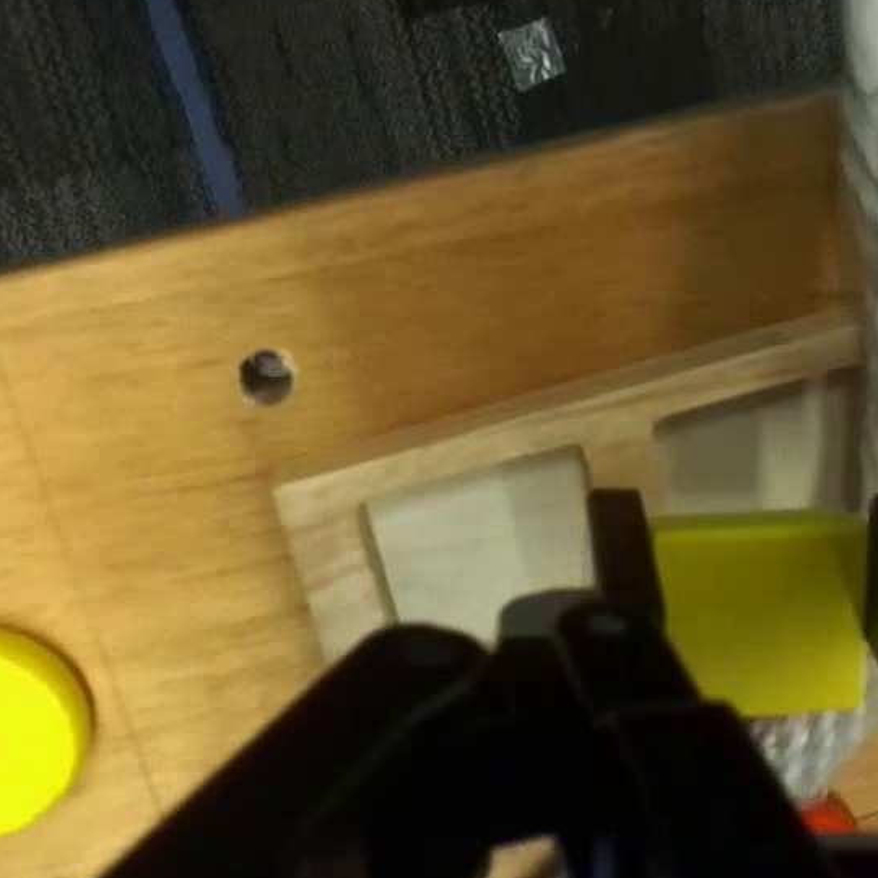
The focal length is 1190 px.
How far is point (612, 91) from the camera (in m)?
1.06
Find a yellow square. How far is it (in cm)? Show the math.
Pixel: (761, 573)
Edges: (757, 515), (768, 716)
Apparent span = √((768 − 757)² + (716 − 515)²) = 201 px
Actual span ≈ 2.9 cm
Depth = focal length × actual span ÷ apparent span = 1190 × 2.9 ÷ 201 = 17.2 cm
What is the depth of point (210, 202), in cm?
103.0
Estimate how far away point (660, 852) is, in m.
0.09
